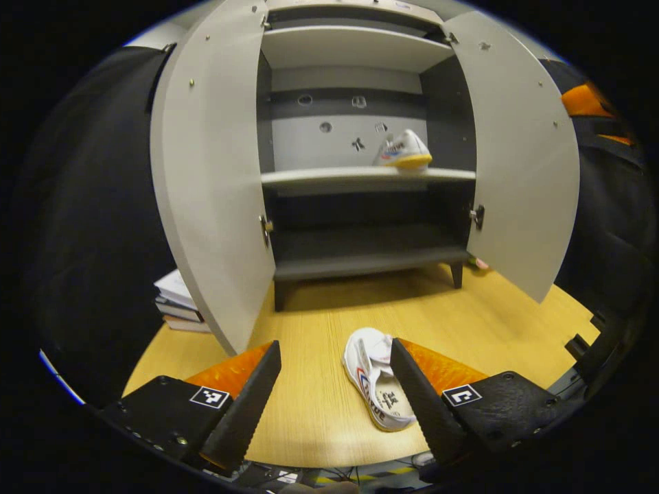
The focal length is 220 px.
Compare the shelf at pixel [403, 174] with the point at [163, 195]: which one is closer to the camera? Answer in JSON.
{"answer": "point at [163, 195]"}
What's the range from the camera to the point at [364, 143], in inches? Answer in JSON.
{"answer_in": 23}
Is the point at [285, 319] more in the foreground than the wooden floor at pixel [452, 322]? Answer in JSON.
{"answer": false}
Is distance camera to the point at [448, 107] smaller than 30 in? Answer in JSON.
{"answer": true}
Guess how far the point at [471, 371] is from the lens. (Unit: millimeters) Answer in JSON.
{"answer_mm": 84}
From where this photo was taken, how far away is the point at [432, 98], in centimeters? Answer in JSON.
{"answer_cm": 47}
